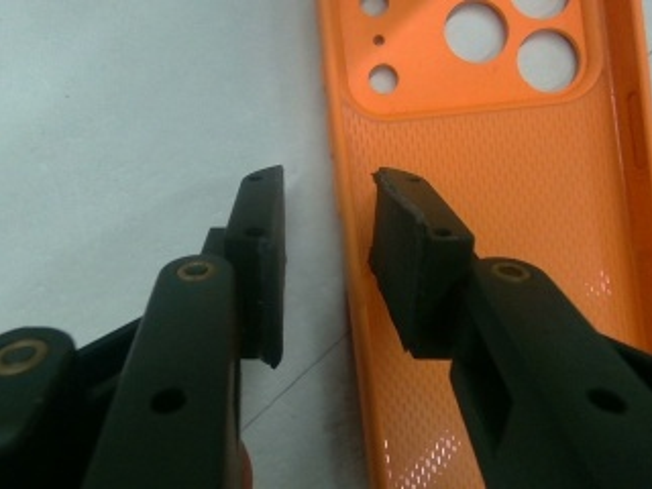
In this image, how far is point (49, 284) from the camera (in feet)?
0.353

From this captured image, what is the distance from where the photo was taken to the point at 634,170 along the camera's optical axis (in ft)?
0.376

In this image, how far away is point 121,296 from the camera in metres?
0.109

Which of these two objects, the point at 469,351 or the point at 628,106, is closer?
the point at 469,351

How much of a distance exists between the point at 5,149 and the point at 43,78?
0.069 feet

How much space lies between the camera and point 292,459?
4.33 inches

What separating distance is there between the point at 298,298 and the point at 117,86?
0.072 metres

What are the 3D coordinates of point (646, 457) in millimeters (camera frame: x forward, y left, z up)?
(46, -32, -21)

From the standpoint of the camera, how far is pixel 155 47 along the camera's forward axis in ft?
0.368

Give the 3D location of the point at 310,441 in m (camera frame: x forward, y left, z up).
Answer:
(0.111, 0.004, -0.049)

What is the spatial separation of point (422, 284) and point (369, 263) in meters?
0.033

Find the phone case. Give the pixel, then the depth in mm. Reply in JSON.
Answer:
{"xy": [528, 202], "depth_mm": 116}

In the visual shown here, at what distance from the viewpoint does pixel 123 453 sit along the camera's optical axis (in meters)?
0.043

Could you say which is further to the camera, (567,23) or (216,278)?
(567,23)

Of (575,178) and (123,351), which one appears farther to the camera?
(575,178)

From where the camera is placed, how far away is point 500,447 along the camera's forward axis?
0.063 m

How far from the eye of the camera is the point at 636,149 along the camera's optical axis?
4.48 inches

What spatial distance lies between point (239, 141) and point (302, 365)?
0.059 meters
